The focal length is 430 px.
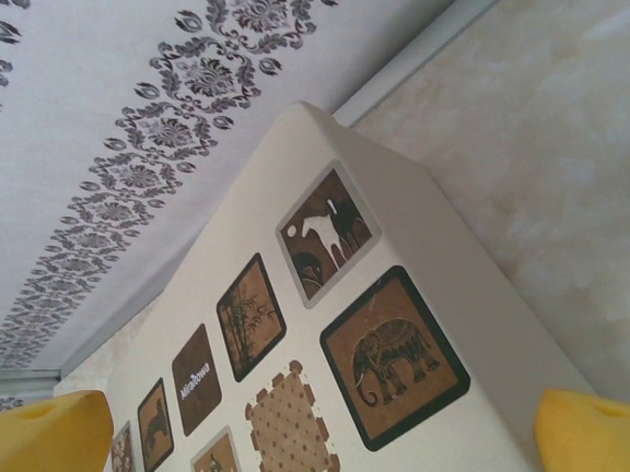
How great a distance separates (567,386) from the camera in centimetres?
12.6

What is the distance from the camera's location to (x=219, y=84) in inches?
11.26

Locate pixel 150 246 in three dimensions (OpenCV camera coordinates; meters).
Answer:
(-0.173, 0.011, 0.454)

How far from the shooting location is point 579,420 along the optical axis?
78 mm

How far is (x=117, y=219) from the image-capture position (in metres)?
0.402

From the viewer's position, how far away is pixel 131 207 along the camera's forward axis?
39.0cm

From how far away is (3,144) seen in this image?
30.3 centimetres

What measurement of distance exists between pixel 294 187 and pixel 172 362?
0.117m

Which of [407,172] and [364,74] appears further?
[364,74]

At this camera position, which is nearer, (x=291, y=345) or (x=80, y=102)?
(x=291, y=345)

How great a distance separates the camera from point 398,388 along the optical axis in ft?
0.374

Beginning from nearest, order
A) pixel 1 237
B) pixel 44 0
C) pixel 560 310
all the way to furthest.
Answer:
pixel 560 310, pixel 44 0, pixel 1 237

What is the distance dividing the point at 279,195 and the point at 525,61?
0.420 ft

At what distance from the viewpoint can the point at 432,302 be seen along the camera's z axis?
0.113m

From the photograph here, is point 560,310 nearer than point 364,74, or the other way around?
point 560,310

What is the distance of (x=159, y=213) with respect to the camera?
40.5 centimetres

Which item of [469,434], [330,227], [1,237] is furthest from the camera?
[1,237]

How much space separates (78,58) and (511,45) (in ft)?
0.775

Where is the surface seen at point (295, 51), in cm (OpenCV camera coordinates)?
(-1.2, -11.5, 27.3)

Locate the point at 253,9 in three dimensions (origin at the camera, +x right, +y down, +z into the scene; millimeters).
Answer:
(-35, -128, 245)

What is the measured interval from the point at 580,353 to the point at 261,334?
120 mm

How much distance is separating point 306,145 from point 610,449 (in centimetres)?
12.7

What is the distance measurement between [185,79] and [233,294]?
16.6cm
